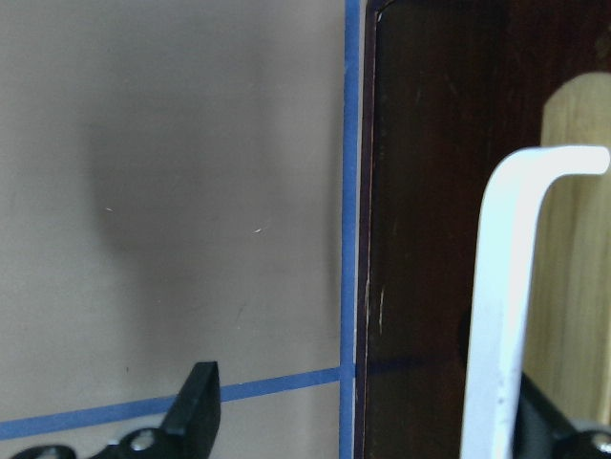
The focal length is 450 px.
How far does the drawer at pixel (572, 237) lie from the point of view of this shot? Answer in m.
~0.136 m

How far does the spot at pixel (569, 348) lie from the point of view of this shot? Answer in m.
~0.138 m

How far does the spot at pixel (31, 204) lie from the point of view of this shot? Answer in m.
~0.225 m

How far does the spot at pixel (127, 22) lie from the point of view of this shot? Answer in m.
~0.228 m

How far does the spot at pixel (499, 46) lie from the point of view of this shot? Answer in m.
~0.195 m

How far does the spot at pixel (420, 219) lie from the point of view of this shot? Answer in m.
~0.241 m

